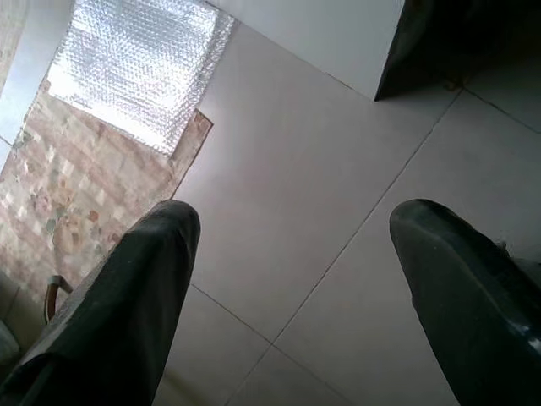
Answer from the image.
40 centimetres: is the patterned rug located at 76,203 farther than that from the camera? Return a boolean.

True

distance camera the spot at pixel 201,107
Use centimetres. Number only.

65.2

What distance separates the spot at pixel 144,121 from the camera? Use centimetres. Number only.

68.6

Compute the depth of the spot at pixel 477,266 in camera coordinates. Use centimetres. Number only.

6.6

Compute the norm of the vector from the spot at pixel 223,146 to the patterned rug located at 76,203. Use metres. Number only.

0.387

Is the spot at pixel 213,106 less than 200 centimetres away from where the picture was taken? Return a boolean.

True

